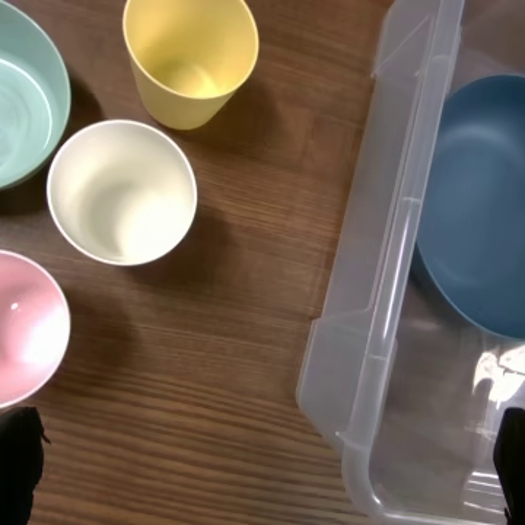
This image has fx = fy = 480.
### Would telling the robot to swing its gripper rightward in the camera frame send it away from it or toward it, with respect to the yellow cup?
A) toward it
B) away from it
B)

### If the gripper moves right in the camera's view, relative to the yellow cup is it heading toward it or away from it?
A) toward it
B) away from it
B)

